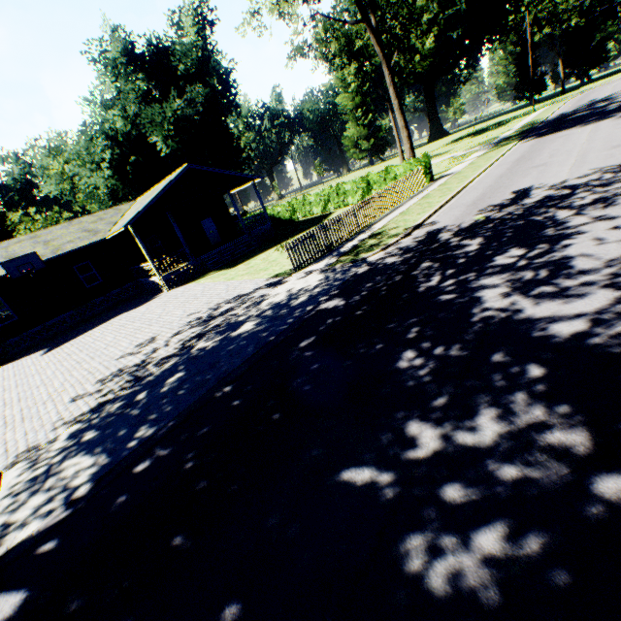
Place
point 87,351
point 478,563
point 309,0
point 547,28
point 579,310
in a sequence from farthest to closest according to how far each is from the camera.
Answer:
point 547,28
point 309,0
point 87,351
point 579,310
point 478,563

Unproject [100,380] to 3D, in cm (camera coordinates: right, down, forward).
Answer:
(-672, 225, 993)

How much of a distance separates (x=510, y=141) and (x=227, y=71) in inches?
1092

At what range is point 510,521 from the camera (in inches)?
111

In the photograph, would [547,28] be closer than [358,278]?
No

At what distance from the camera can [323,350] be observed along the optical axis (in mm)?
6641

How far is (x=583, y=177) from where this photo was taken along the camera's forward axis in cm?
1080

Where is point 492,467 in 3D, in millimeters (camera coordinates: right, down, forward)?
(1936, 1668, 3305)

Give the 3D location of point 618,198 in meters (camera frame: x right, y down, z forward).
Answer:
(8.16, -2.97, 8.23)

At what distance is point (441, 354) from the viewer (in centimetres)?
519

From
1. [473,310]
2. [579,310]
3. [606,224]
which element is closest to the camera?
[579,310]

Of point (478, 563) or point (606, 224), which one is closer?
point (478, 563)

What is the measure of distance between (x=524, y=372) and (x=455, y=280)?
3472mm

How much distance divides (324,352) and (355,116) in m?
77.3

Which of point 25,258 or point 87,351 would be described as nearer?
point 87,351

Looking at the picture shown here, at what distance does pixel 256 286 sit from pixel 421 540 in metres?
11.5

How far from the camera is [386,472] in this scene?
3680mm

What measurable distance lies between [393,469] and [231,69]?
129 ft

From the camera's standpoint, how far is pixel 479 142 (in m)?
34.7

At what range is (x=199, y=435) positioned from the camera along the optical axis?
5.56m

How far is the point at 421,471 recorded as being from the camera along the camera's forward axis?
3.54 metres

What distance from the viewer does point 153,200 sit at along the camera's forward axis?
18.9 meters

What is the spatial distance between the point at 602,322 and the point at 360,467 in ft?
13.6
